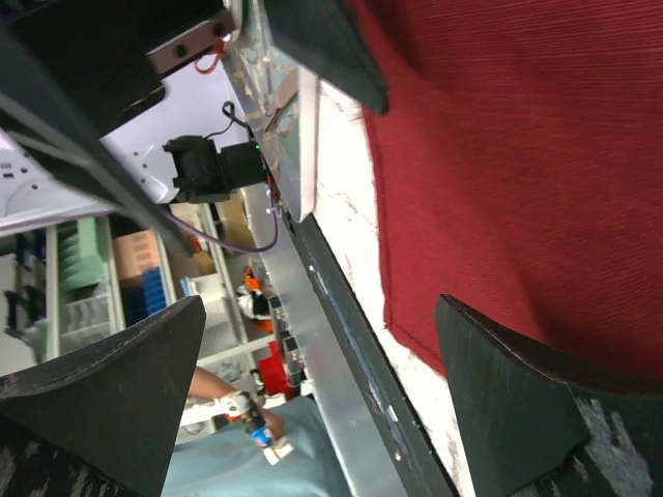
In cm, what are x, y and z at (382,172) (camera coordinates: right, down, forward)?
(2.9, -4.8, 24.7)

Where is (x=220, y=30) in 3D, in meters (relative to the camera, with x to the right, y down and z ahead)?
(-0.052, -0.100, 0.183)

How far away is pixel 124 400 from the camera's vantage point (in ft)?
0.307

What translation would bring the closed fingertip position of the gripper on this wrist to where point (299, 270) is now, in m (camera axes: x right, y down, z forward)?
(-0.047, 0.011, 0.480)

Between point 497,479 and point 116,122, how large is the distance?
0.611 ft

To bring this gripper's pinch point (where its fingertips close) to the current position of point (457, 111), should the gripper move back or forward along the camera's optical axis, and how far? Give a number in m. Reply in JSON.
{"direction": "forward", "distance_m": 0.019}

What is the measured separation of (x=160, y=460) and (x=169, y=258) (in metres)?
2.613

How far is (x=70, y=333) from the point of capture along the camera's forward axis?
7.232 ft

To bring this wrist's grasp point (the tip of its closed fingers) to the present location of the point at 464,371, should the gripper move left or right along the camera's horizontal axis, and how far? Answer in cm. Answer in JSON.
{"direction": "right", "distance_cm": 4.4}

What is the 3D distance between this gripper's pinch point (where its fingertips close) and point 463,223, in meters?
0.083

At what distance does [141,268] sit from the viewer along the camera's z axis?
97.86 inches

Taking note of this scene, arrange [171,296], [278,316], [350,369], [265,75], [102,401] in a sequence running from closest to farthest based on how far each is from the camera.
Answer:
[102,401] < [265,75] < [350,369] < [278,316] < [171,296]

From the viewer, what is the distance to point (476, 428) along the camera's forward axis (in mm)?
108

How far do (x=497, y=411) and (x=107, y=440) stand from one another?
3.43 inches

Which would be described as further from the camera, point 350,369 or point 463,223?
point 350,369

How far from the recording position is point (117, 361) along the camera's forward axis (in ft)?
0.297

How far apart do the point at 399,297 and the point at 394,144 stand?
4.10 inches

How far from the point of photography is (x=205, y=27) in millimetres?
178

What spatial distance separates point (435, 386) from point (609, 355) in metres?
0.163

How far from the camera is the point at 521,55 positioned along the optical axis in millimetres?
131

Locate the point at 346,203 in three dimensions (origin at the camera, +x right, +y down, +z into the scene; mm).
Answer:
(10, -40, 347)

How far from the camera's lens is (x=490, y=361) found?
0.098m

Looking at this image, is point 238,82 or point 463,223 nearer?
point 463,223

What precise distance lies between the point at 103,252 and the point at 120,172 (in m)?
2.670

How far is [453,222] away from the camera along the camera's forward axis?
0.196 m

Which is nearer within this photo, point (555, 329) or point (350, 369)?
point (555, 329)

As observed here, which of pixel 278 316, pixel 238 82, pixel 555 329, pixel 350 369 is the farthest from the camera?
pixel 278 316
